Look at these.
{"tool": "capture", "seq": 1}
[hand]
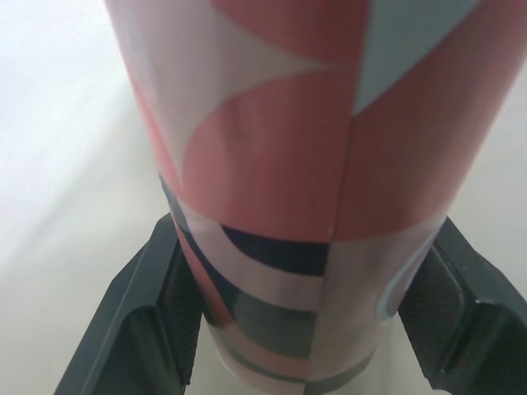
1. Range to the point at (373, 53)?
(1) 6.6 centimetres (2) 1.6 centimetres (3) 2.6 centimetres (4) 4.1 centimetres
4
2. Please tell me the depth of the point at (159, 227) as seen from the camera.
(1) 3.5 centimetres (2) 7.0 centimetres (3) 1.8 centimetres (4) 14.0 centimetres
2
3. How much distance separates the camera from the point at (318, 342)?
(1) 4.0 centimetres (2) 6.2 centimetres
2
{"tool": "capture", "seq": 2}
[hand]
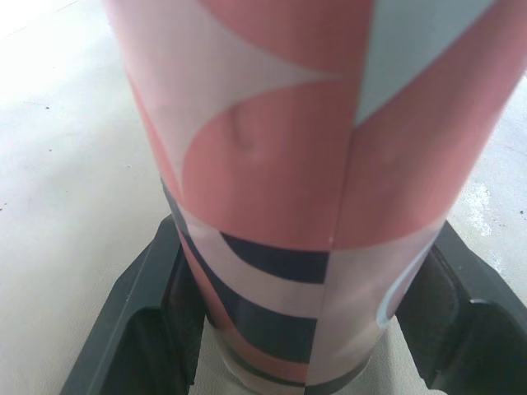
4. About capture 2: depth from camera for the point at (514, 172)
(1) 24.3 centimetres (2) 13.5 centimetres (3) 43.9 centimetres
2
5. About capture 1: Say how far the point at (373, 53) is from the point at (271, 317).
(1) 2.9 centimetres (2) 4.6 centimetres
2
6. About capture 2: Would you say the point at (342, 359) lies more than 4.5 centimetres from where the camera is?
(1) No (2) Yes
2
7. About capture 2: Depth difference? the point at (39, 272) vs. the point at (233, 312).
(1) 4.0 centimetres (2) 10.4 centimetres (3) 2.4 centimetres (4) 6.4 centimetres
1
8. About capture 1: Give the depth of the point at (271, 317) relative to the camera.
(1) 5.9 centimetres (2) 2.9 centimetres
1
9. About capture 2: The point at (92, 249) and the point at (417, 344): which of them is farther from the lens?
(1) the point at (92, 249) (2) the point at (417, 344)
1
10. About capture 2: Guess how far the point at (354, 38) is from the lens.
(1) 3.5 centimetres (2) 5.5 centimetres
1
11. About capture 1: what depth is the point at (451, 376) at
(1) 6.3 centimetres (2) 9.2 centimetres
1
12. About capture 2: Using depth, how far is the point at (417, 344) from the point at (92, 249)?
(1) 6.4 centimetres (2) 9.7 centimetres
2
